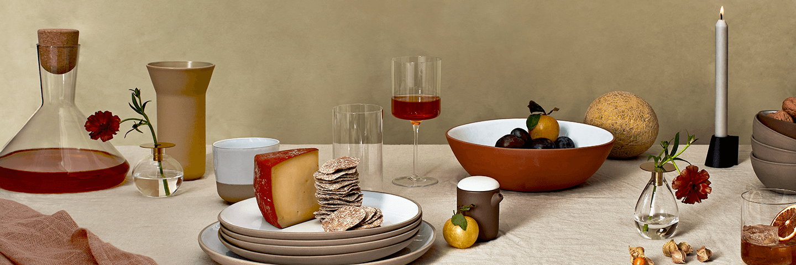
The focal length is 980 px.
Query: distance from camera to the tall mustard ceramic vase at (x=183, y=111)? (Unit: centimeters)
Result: about 154.4 cm
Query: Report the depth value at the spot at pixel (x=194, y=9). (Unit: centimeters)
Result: about 200.4 cm
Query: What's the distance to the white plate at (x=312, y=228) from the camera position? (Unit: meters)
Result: about 1.242 m
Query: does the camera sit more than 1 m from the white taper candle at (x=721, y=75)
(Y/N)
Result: Y
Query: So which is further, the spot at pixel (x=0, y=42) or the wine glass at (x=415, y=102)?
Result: the spot at pixel (x=0, y=42)
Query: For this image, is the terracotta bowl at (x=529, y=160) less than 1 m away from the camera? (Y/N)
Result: N
